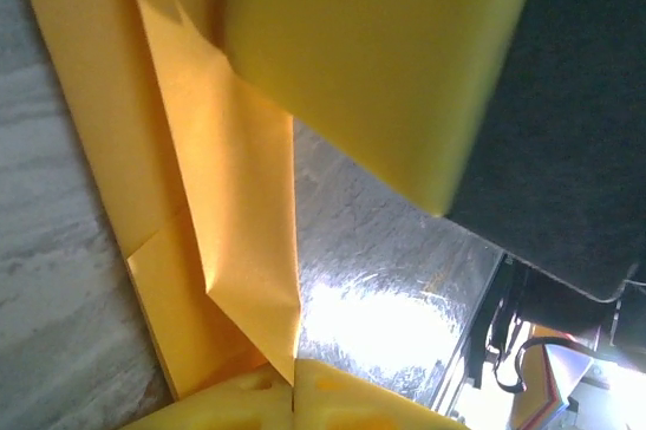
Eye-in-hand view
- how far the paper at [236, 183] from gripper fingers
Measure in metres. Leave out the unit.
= 0.045
